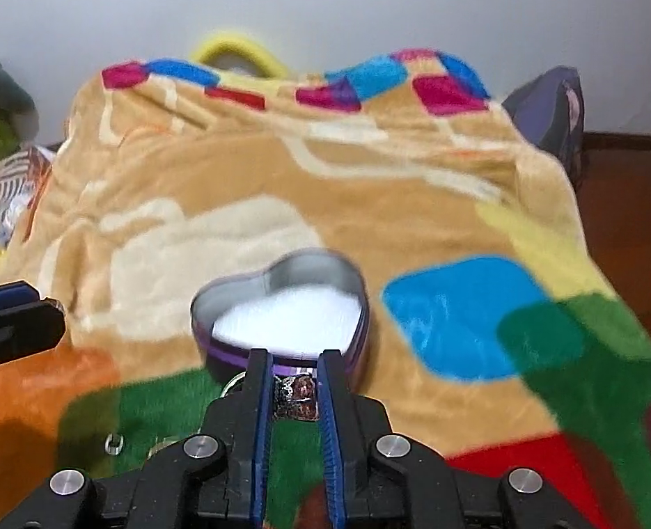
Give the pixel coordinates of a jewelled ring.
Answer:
(298, 391)

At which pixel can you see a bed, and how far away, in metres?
(322, 188), 0.366 metres

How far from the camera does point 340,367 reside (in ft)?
0.364

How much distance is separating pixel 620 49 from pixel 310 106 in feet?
4.584

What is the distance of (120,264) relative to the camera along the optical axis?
12.62 inches

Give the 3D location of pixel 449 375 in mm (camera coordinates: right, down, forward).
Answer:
(66, 58, 215)

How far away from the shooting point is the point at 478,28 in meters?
1.251

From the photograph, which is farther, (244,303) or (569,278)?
(569,278)

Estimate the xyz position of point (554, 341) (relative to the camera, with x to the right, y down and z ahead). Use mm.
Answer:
(136, 45, 226)

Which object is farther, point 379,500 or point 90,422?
point 90,422

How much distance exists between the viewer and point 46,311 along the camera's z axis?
5.23 inches

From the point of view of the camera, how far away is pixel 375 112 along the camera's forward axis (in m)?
0.687

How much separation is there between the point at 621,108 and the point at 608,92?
0.363 feet

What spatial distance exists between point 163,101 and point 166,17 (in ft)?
2.944

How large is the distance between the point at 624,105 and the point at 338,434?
1.923 m

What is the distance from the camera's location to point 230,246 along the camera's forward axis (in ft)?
1.085

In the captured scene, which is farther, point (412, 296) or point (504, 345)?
point (412, 296)

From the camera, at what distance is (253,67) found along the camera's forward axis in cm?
135.7

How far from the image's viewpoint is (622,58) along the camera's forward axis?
1245 millimetres
